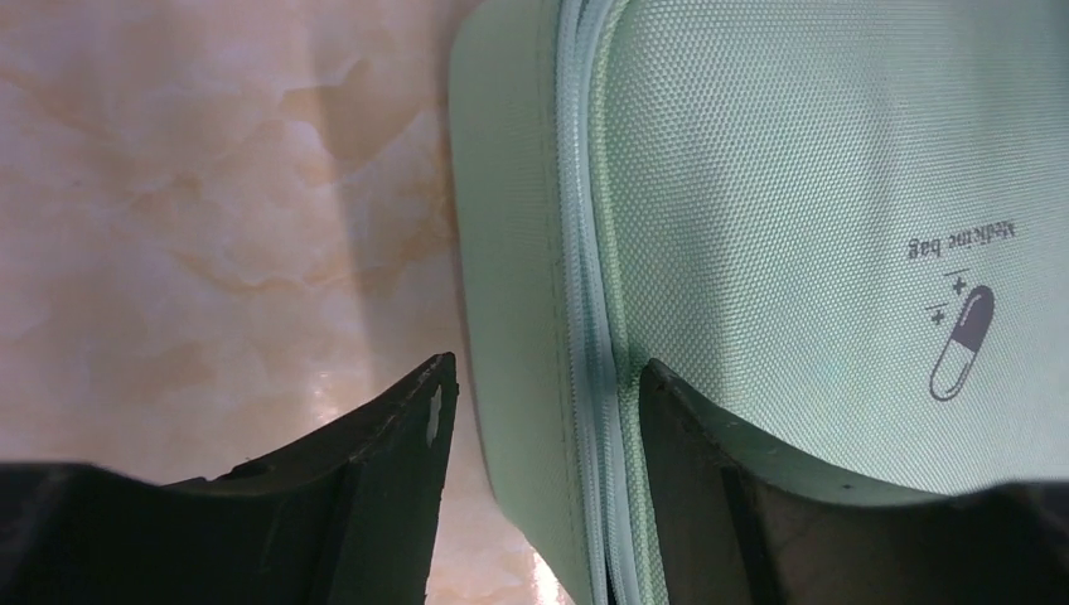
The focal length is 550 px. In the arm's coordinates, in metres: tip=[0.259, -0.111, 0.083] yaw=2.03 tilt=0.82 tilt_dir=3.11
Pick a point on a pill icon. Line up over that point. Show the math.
Pill icon: pixel (956, 362)
Where the gripper would land: (543, 373)
Offset right in the image: about 0.149 m
Offset up in the image: about -0.009 m, ignoring height (the point only appears above the landing spot because of the viewpoint)
Image right, in the arm's axes = (cos(yaw), sin(yaw)) = (cos(2.03), sin(2.03)) = (-0.443, 0.896)
Image up, in the arm's axes = (-sin(yaw), cos(yaw)) = (-0.896, -0.443)
Move = offset right * image right + offset up * image up = 0.149 * (-0.443, 0.896) + (-0.009) * (-0.896, -0.443) = (-0.058, 0.137) m
Target = tip + move = (0.259, -0.111) + (-0.058, 0.137) = (0.201, 0.026) m
Distance to move = sqrt((-0.058)^2 + 0.137^2) = 0.149 m
Lined up to begin with (within 0.02 m)? 0.149 >= 0.02, so no
